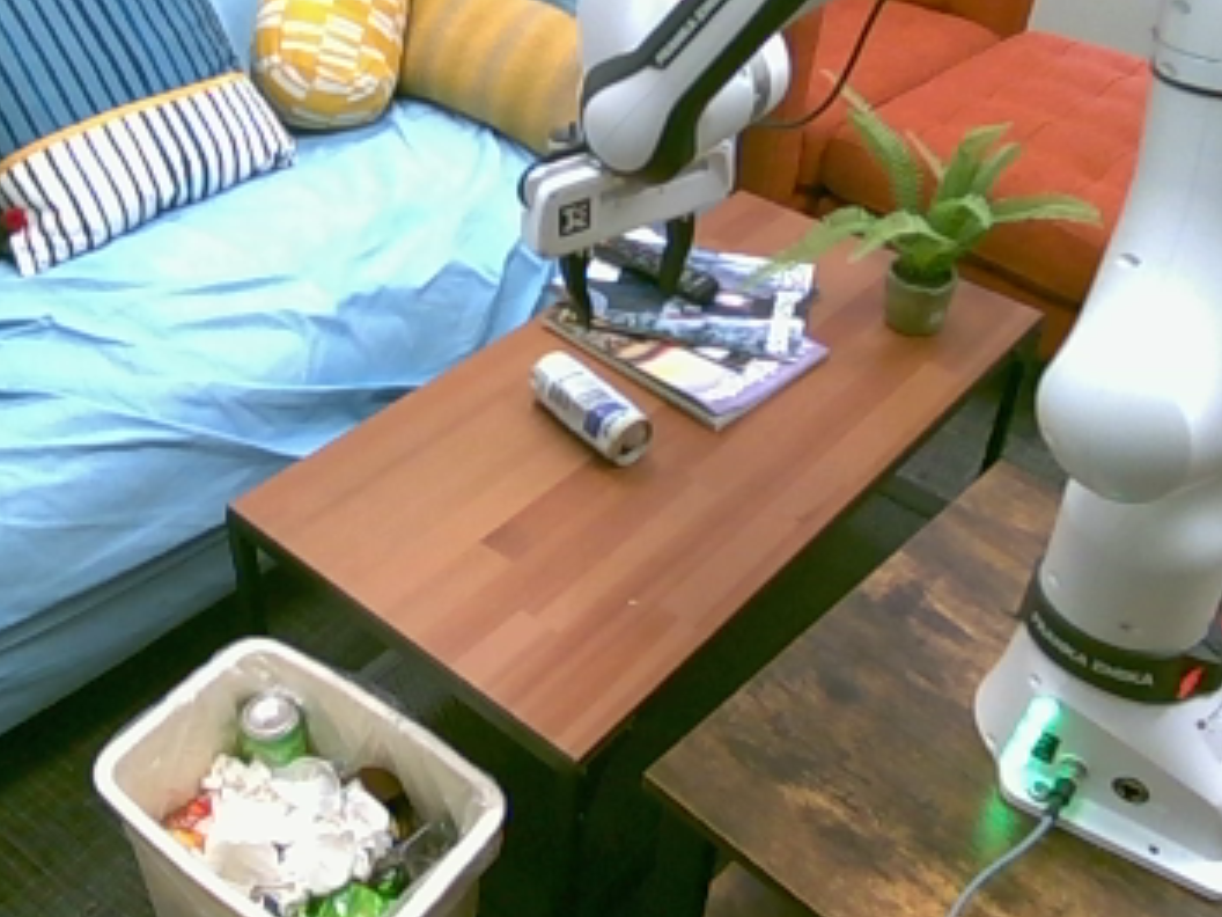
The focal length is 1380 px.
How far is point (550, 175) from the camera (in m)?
1.150
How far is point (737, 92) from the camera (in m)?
1.014
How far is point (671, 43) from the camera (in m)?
0.932
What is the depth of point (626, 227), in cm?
120.3
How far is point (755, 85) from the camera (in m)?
1.024
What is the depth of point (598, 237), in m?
1.194
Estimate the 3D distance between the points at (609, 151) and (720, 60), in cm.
11.8
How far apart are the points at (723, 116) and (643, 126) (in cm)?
7.3
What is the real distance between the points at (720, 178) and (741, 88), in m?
0.210
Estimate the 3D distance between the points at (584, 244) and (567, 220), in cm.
3.5
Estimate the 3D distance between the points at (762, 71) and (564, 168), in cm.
19.7
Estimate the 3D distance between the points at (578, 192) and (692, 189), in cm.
12.0
